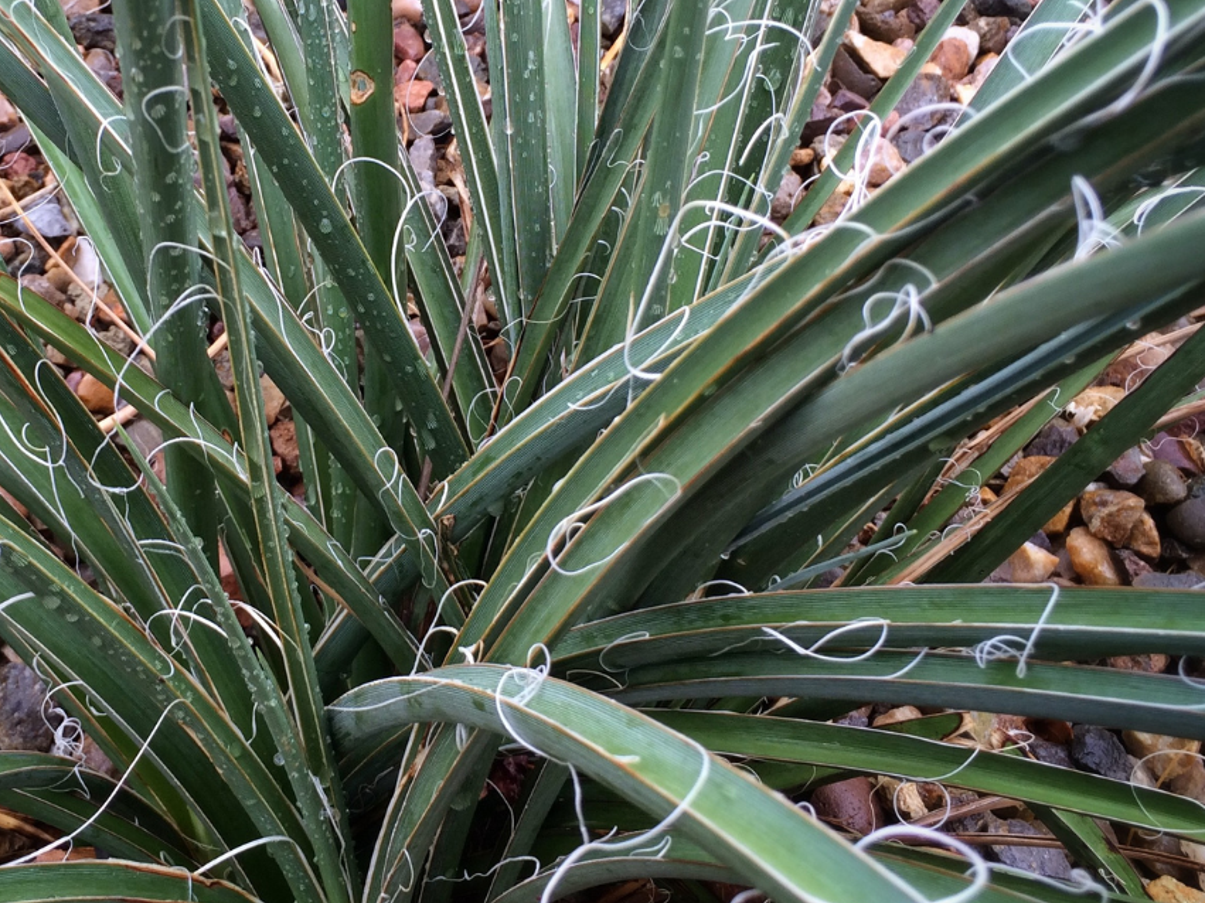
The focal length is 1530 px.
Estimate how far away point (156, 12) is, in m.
0.280
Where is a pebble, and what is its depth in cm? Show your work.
Pixel: (19, 709)
Opposite edges: (9, 663), (27, 750)
Size in the image = sqrt((27 - 9)^2 + (750 - 663)^2) = 89 px
Physical size ≈ 2.9 cm
Depth = focal length * physical size / size in the image = 1530 * 2.9 / 89 = 49.9 cm
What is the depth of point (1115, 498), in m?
0.553
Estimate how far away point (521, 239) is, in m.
0.462
